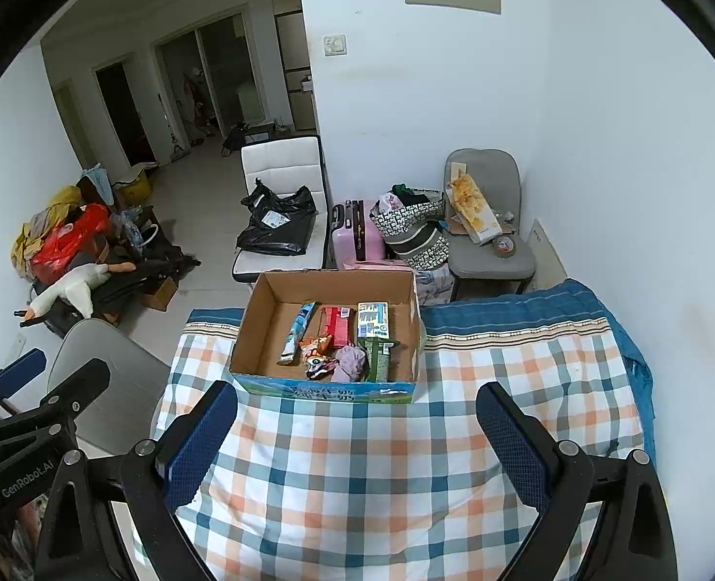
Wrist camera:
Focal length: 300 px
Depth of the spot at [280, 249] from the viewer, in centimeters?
approximately 126.4 centimeters

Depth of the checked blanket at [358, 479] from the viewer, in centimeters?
approximately 43.8 centimeters

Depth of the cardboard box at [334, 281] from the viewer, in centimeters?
approximately 64.4 centimeters

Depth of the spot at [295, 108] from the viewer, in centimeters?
approximately 338.0 centimeters

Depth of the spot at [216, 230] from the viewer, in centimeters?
approximately 221.6 centimeters

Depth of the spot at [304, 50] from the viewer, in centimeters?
approximately 271.9 centimeters

